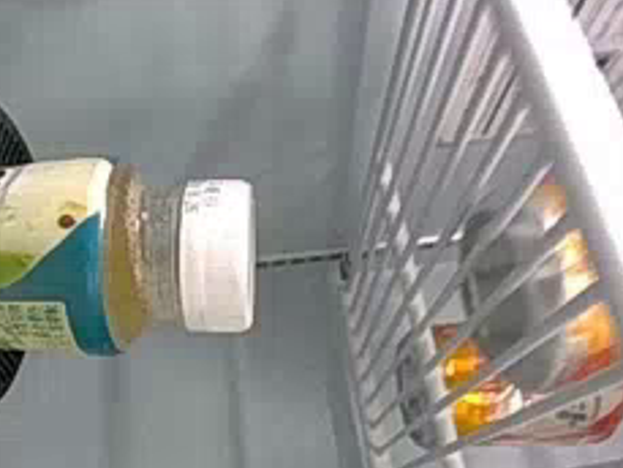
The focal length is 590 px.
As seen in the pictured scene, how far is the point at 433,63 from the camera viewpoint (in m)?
0.218

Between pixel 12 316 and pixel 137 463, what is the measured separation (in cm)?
32.2

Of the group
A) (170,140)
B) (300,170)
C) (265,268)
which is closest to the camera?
(170,140)

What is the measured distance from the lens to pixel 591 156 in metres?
0.125

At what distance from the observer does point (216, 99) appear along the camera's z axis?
28.4 centimetres

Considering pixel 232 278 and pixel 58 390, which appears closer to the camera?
pixel 232 278

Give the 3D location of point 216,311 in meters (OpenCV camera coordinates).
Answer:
(-0.025, 0.020, 0.149)

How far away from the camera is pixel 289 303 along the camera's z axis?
47.4 cm

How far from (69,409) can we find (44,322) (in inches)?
13.05

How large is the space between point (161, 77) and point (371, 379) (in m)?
0.269

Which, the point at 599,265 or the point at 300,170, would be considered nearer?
the point at 599,265

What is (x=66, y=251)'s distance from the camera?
134 mm

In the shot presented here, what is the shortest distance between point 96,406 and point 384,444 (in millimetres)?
216

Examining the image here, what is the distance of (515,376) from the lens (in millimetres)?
193

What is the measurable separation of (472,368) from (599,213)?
18.2 centimetres

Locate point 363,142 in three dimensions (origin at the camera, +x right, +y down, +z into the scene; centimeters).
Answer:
(2.7, -5.1, 33.9)

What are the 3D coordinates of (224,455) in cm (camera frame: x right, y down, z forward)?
(-6.5, 16.4, 42.8)

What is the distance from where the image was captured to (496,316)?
19.6cm

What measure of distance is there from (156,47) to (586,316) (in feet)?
0.617

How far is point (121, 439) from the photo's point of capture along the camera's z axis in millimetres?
424

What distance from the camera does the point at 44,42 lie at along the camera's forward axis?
0.758 ft

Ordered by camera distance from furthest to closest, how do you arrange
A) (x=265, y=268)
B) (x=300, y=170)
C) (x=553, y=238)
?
(x=265, y=268)
(x=300, y=170)
(x=553, y=238)
